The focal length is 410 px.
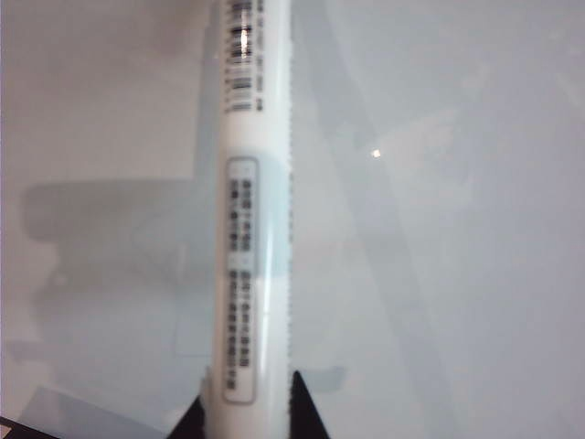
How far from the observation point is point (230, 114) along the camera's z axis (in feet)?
0.288

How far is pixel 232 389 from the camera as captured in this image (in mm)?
81

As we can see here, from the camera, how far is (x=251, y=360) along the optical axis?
0.268ft

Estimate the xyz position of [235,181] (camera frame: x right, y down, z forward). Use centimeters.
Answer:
(-1.3, -0.8, 8.6)

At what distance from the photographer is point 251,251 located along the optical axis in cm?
8.4

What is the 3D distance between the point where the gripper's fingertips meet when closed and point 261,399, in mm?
16

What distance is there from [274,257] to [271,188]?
0.047 ft

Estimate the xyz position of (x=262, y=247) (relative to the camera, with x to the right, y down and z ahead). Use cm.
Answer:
(-0.7, 0.6, 8.5)

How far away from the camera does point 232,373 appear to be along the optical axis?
82 millimetres

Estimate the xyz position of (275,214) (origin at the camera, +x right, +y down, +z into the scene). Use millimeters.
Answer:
(-5, -1, 88)

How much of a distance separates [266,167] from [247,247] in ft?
0.057

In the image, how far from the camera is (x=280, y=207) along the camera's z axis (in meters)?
0.089

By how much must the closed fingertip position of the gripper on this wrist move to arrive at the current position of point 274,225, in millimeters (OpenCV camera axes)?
(4, -36, -9)

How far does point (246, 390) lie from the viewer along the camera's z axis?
0.265 ft

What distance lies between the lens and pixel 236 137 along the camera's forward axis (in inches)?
3.43

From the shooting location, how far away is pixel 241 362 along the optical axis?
0.082m
